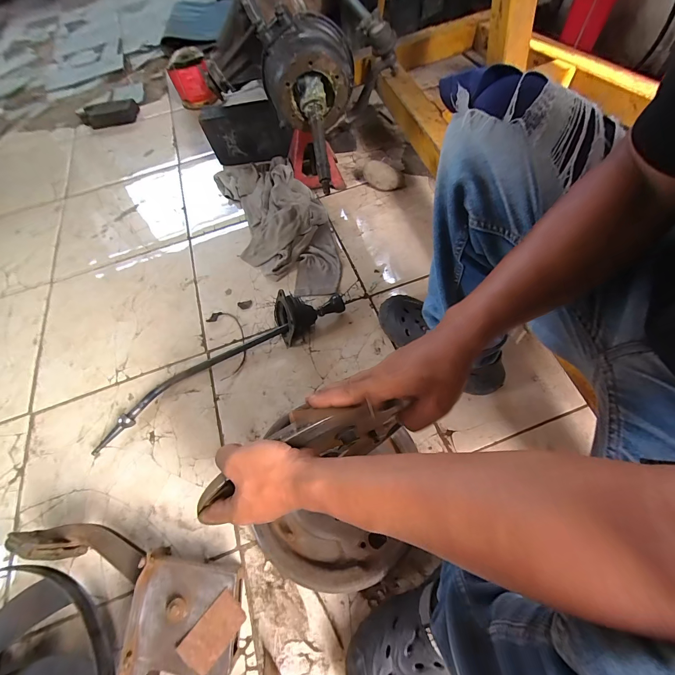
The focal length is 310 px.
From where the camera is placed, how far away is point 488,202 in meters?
0.355

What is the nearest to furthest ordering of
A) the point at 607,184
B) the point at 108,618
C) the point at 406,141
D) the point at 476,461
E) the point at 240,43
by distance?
the point at 476,461
the point at 607,184
the point at 108,618
the point at 240,43
the point at 406,141

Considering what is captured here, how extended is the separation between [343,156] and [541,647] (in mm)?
1153

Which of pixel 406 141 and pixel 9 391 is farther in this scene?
pixel 406 141

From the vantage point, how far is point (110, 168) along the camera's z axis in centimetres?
113.8

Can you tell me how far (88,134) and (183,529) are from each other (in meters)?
1.384

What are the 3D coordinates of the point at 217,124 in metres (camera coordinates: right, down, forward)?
(-0.360, -0.638, 0.939)

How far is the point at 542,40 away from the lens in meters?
0.768

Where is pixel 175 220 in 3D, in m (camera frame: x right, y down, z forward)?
(-0.486, -0.353, 0.945)

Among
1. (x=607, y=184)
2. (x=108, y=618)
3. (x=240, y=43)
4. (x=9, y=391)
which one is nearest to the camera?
(x=607, y=184)

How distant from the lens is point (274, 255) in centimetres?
83.6

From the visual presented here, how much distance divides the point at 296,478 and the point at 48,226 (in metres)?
1.146

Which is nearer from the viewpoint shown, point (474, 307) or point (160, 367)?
point (474, 307)

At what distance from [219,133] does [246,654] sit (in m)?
1.219

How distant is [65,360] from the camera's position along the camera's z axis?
0.726 metres

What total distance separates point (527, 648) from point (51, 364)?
945 mm

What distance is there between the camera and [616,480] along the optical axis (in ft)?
0.575

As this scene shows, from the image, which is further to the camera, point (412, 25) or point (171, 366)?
point (412, 25)

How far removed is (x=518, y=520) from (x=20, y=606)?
69.1 centimetres

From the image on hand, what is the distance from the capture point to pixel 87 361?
0.721m

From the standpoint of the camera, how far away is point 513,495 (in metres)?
0.186

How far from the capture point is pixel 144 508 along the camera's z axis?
57.1cm

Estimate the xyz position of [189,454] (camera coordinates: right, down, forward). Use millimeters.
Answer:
(-289, 229, 614)
